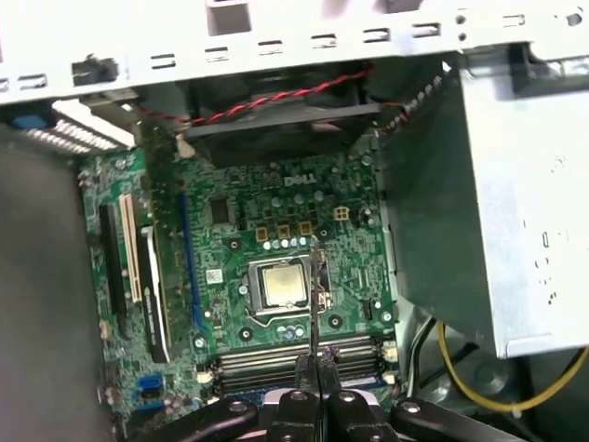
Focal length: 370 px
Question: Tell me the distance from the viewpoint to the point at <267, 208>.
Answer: 12.2 in

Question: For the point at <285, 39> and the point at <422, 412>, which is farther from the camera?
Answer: The point at <285, 39>

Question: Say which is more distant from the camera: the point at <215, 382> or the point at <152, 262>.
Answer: The point at <215, 382>

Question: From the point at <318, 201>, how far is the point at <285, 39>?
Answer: 6.7 in

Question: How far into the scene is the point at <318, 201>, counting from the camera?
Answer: 12.2 in

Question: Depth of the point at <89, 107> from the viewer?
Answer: 7.9 in

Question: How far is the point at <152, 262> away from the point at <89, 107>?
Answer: 3.8 in

